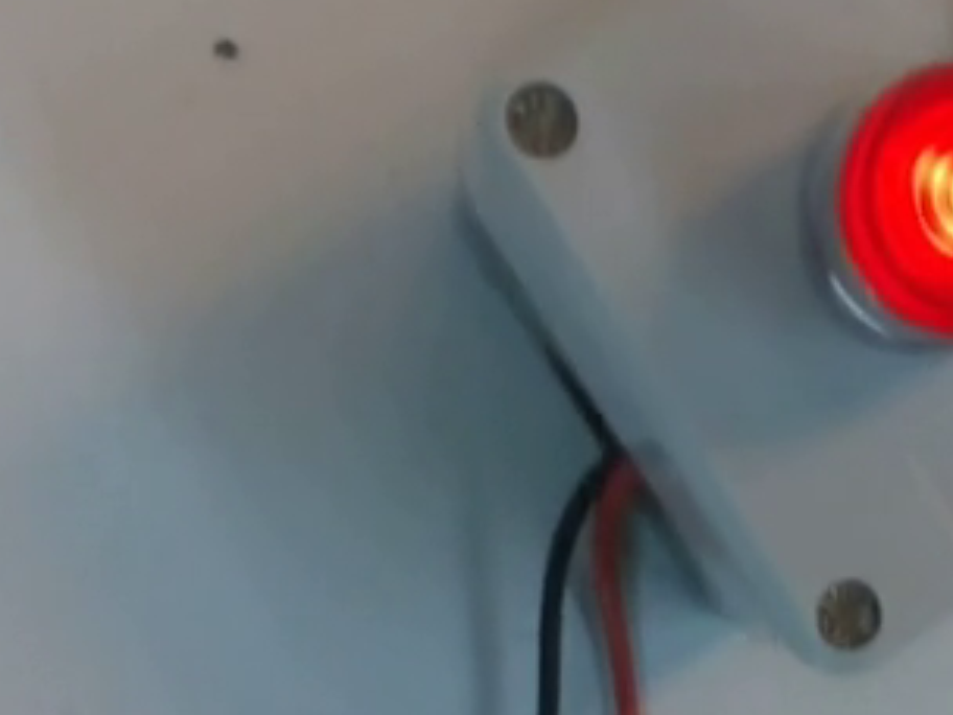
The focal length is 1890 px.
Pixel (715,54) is sixty-six millimetres above the table.
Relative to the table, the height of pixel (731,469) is sixty-seven millimetres.
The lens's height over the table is two hundred sixty-two millimetres.
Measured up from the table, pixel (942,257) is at eighty-five millimetres.
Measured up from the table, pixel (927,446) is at sixty-seven millimetres.
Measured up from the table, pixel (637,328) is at sixty-six millimetres.
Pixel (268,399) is zero millimetres above the table.
